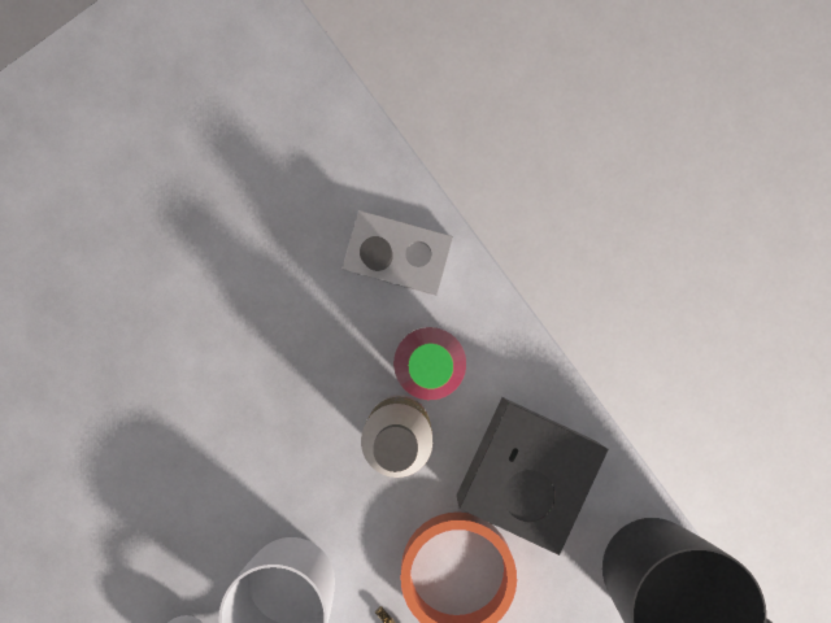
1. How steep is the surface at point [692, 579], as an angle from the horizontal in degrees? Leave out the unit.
0
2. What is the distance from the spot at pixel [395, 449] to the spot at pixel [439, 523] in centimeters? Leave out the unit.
12
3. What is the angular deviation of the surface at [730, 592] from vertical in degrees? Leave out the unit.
3
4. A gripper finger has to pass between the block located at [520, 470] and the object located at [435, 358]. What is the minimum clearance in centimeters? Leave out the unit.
4
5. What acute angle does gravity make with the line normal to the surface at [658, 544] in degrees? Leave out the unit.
88
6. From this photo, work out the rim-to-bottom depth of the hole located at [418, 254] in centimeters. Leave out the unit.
1
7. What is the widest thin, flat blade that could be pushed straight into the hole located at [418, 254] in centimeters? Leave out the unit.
2
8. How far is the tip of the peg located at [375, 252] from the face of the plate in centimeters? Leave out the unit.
3
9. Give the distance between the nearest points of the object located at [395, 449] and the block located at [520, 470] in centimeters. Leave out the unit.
4
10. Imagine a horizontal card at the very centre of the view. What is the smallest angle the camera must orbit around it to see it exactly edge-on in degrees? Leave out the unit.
89
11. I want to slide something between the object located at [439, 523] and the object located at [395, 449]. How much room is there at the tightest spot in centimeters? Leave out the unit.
5
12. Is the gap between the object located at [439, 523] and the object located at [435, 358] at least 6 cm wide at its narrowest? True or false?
True.
